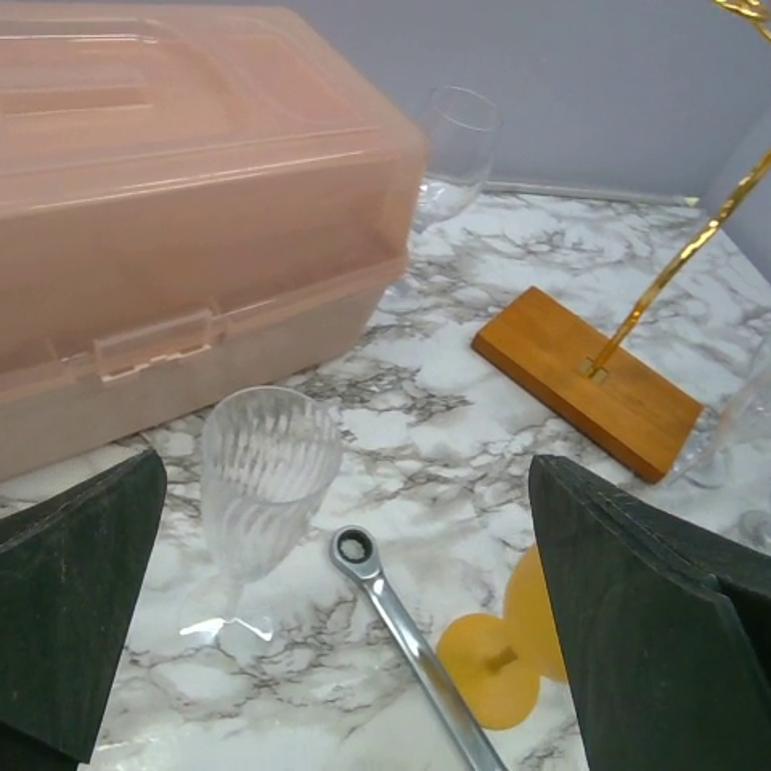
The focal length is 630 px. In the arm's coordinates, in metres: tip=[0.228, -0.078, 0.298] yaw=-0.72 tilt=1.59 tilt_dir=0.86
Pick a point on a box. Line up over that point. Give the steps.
Box: at (135, 212)
Spot straight below the gripper: (223, 738)
Gap right in the picture ≈ -0.095 m
Gap up in the picture ≈ 0.189 m
Picture right, in the arm's axes = (cos(yaw), sin(yaw)) = (cos(-0.72), sin(-0.72)) = (0.752, -0.659)
Picture up, in the arm's axes = (-sin(yaw), cos(yaw)) = (0.659, 0.752)
Move = gap right * picture right + gap up * picture up = -0.095 * (0.752, -0.659) + 0.189 * (0.659, 0.752) = (0.053, 0.205) m
Target = tip + move = (0.228, -0.078) + (0.053, 0.205) = (0.281, 0.127) m
Length of the move = sqrt(0.053^2 + 0.205^2) = 0.212 m
Lined up already (within 0.02 m)? 0.212 >= 0.02, so no
